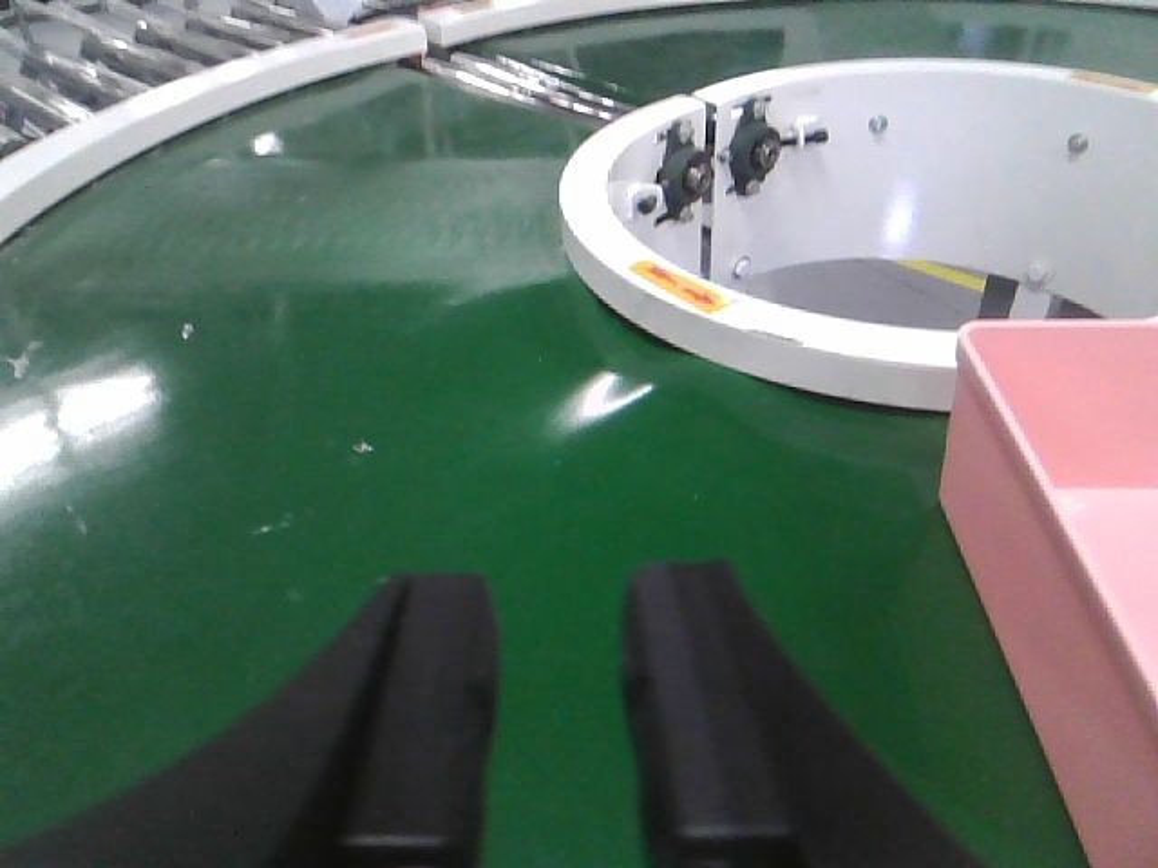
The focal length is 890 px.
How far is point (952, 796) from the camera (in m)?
0.345
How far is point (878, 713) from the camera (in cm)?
37.6
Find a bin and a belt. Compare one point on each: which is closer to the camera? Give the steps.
Bin: pixel (1070, 541), depth ≈ 31.2 cm
Belt: pixel (326, 324), depth ≈ 65.9 cm
Depths: 31.2 < 65.9
Closer to the camera: bin
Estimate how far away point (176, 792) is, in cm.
7.2
